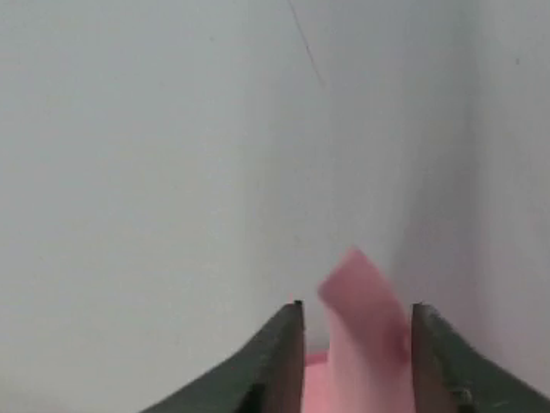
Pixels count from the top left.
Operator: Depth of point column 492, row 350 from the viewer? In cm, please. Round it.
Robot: 22 cm.
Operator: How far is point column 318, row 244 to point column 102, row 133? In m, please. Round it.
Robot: 0.13 m.
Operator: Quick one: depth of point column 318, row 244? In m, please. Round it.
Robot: 0.26 m.
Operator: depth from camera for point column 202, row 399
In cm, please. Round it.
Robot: 9 cm.
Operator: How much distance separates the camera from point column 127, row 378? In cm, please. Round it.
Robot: 30 cm.
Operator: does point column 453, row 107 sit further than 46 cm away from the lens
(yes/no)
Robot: No.
